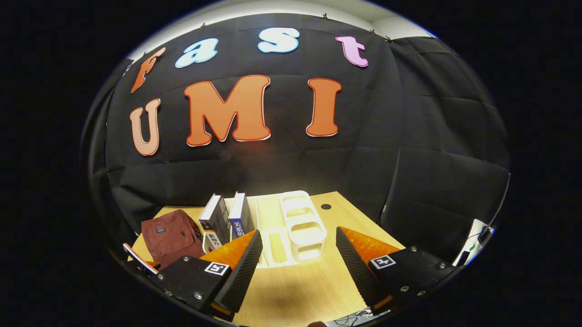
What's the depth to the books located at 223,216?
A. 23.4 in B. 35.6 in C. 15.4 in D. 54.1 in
C.
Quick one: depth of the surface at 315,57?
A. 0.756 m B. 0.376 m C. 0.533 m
C.
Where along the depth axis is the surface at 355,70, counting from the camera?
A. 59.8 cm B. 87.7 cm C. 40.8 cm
A.
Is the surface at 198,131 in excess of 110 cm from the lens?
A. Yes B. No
B.
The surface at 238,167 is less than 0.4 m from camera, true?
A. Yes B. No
B.
